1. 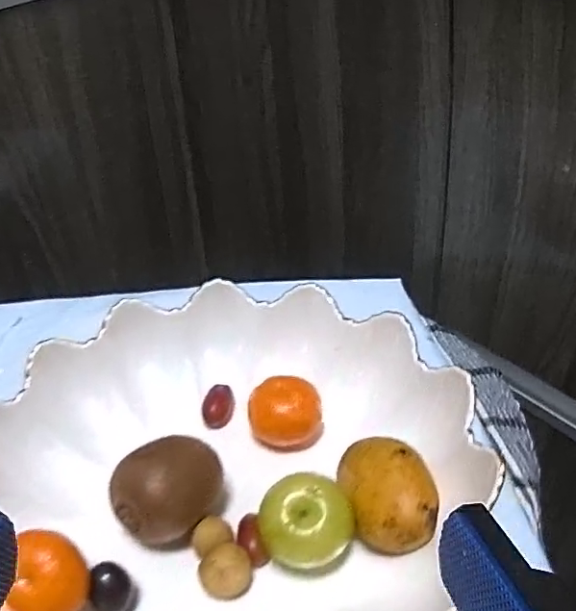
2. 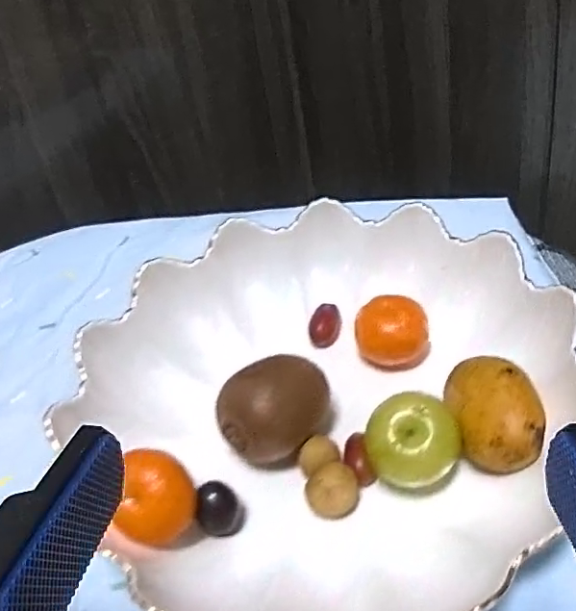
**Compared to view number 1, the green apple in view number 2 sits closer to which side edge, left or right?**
Right

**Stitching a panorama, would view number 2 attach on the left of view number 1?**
Yes

